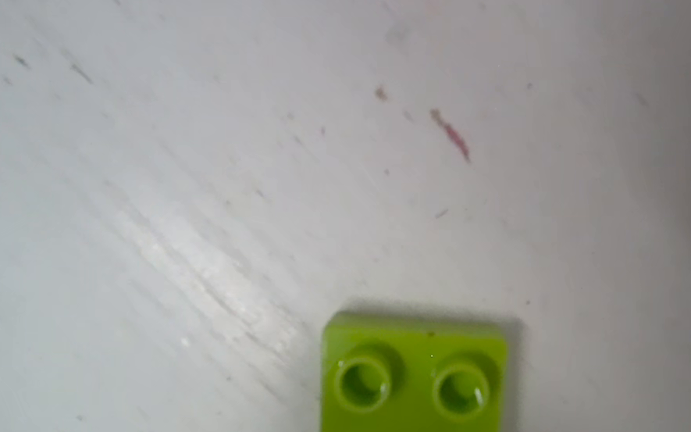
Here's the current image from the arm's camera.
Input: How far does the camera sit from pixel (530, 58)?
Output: Roughly 0.090 m.
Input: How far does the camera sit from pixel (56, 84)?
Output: Roughly 0.101 m.
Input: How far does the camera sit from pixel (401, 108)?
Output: Roughly 0.093 m.
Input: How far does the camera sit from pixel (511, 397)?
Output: Roughly 0.093 m.
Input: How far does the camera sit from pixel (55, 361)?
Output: Roughly 0.104 m.
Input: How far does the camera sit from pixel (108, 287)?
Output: Roughly 0.102 m.
